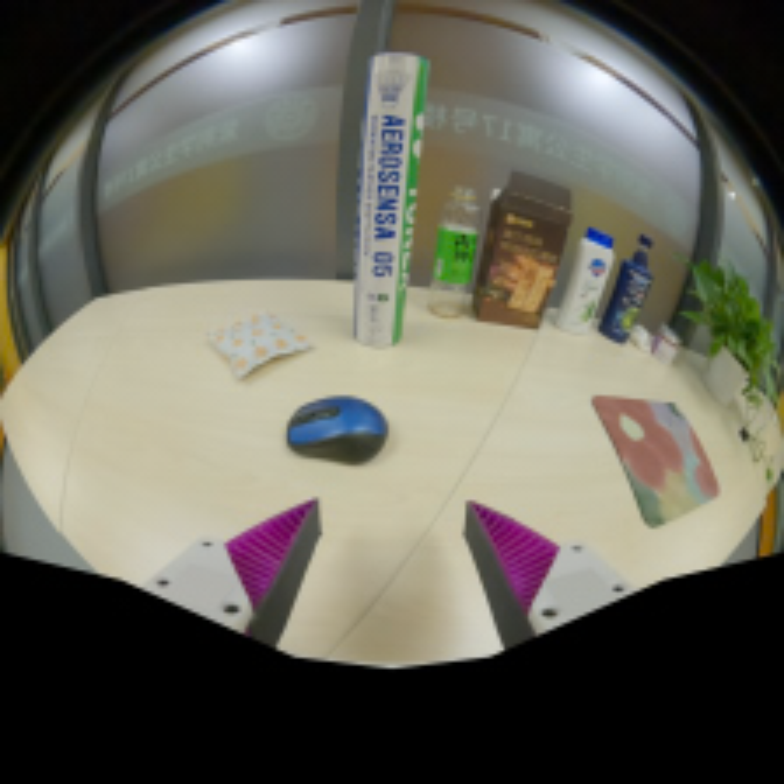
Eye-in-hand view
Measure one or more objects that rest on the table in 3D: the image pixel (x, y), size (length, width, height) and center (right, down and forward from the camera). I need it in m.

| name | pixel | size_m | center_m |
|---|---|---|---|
| blue computer mouse | [344, 428] | [0.085, 0.048, 0.037] | [-0.047, 0.036, 0.267] |

